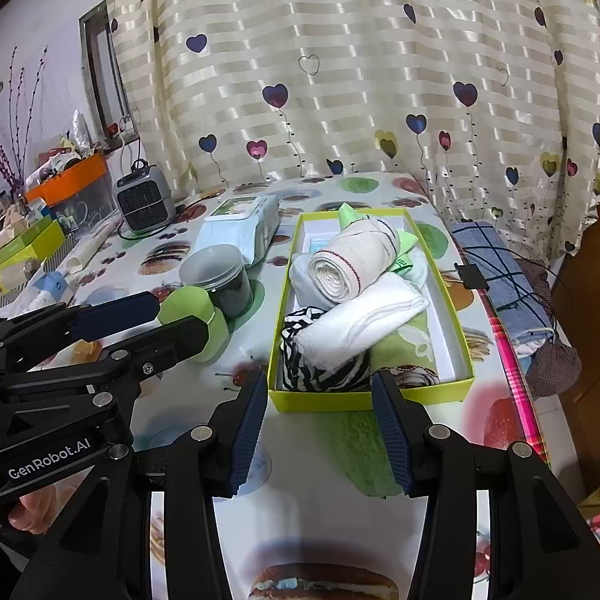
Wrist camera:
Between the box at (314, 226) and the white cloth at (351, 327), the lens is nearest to the white cloth.
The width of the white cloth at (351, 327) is 4 centimetres.
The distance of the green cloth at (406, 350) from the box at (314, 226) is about 26 centimetres.
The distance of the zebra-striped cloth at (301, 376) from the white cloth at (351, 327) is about 5 centimetres.
